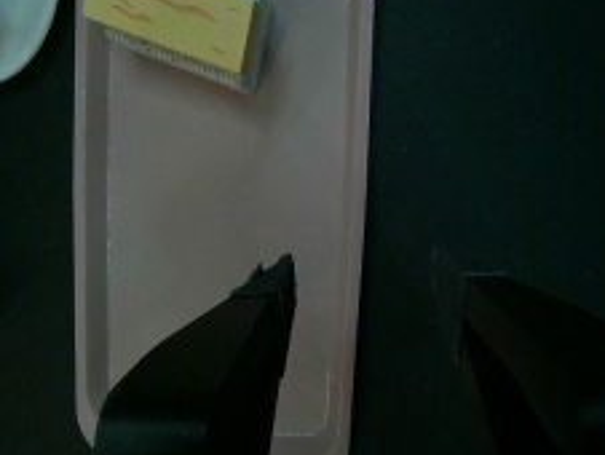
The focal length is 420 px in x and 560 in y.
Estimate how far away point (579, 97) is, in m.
0.226
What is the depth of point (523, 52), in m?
0.229
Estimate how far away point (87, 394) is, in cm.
24.0
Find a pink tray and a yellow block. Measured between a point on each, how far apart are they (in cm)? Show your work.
Pink tray: pixel (231, 202), depth ≈ 23.5 cm
Yellow block: pixel (178, 12), depth ≈ 19.5 cm
Offset in the image plane ≈ 6.7 cm
Depth offset = 23.5 - 19.5 = 4.0 cm
Distance = sqrt(offset in the image plane^2 + depth offset^2) = sqrt(6.7^2 + 4.0^2) = 7.8 cm
